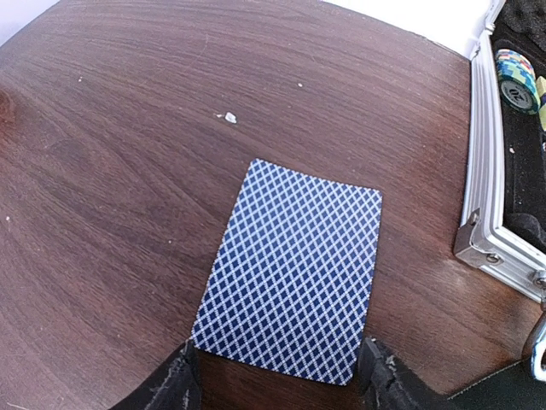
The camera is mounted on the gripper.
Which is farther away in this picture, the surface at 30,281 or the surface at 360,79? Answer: the surface at 360,79
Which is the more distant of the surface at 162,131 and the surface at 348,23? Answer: the surface at 348,23
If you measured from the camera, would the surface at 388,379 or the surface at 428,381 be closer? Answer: the surface at 388,379
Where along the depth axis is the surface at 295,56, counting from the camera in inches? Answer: 6.9 inches
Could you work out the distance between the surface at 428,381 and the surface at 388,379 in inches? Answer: 1.7 inches
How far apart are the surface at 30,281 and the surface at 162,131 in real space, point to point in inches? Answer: 4.1 inches
